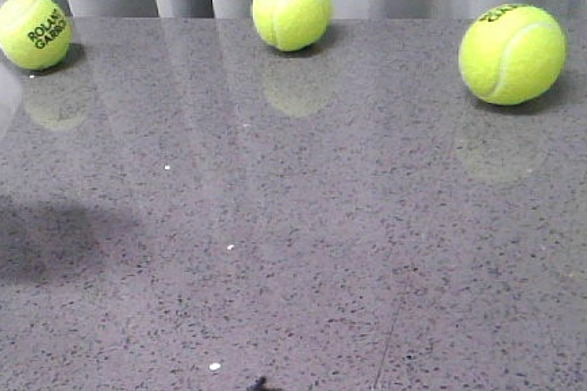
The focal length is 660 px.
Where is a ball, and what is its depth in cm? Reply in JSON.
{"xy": [514, 46], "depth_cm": 41.7}
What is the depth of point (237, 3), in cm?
66.6
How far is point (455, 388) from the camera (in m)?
0.291
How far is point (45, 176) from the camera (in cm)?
49.2
